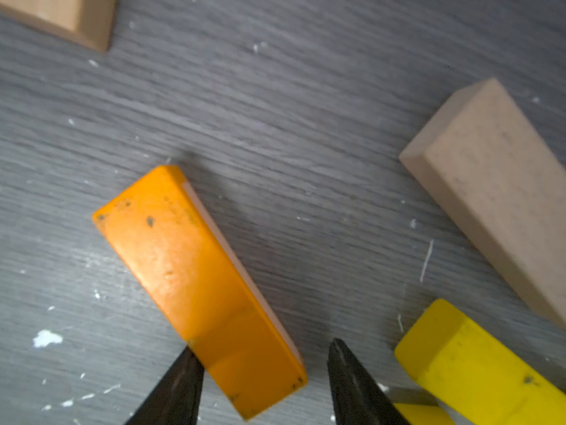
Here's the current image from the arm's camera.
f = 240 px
Operator: What's the depth of the point at (313, 118) in this frame?
A: 83 millimeters B: 160 millimeters
Robot: A
Operator: Calculate the distance from the point at (450, 337) to the point at (269, 335).
A: 64 millimeters B: 132 millimeters
Robot: A
Operator: From the camera, how far is the point at (450, 337)?
A: 85 millimeters B: 181 millimeters
Robot: A
